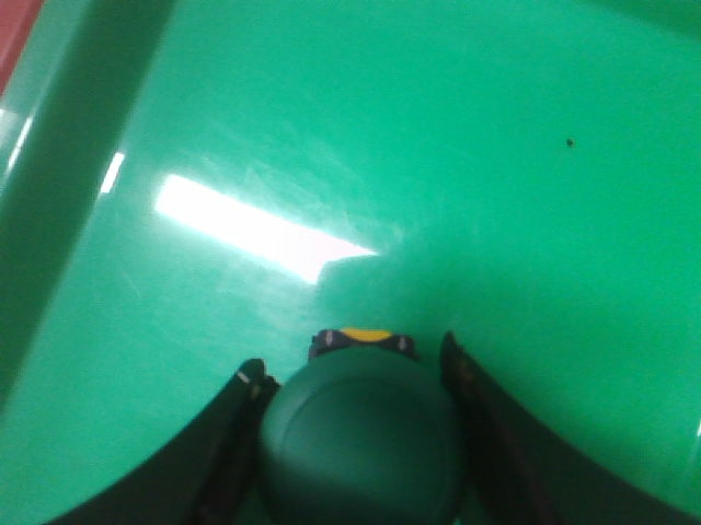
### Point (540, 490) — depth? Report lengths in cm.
6.7 cm

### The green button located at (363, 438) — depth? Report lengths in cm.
8.6 cm

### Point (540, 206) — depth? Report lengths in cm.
16.6 cm

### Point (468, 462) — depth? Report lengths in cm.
9.0 cm

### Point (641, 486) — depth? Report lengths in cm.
16.0 cm

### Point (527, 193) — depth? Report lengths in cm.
16.7 cm

